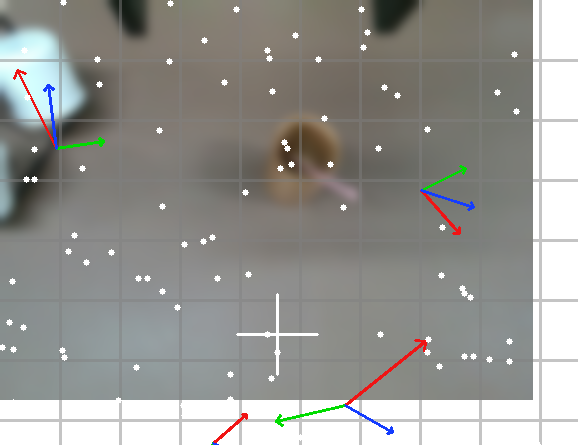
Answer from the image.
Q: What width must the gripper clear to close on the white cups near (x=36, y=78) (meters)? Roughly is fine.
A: around 0.09 m
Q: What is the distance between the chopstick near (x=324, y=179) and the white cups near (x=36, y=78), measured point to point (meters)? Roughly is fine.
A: around 0.36 m
